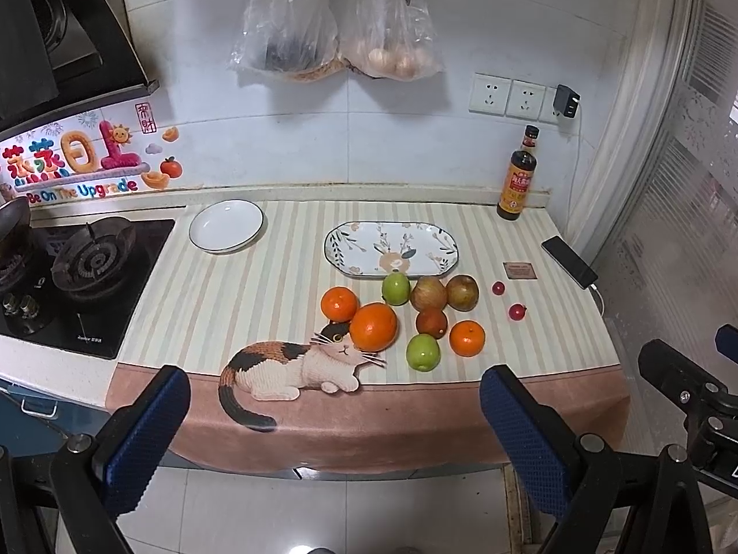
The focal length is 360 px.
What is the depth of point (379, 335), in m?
0.552
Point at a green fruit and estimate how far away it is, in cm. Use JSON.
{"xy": [422, 351], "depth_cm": 53.0}
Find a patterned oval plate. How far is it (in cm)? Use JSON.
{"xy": [364, 247], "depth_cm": 74.4}
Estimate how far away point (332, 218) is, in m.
0.821
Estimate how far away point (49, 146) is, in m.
0.725
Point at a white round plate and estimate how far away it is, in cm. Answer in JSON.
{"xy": [226, 226], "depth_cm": 80.2}
